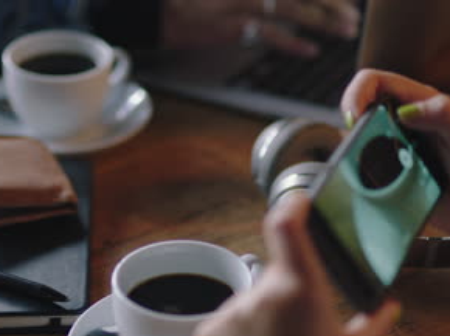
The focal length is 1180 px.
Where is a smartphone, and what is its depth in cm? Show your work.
Position in the image: (373, 205)
Endpoints: (349, 301), (393, 116)
Size in pixels = sqrt((393 - 349)^2 + (301 - 116)^2) = 190 px
True size ≈ 10.8 cm
Depth = focal length * true size / size in pixels = 1180 * 10.8 / 190 = 67.1 cm
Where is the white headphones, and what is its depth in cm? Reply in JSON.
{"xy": [308, 158], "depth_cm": 84.3}
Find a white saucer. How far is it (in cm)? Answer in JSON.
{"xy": [86, 141], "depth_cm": 96.8}
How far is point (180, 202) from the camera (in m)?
0.899
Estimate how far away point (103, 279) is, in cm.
81.0
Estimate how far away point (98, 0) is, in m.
1.041
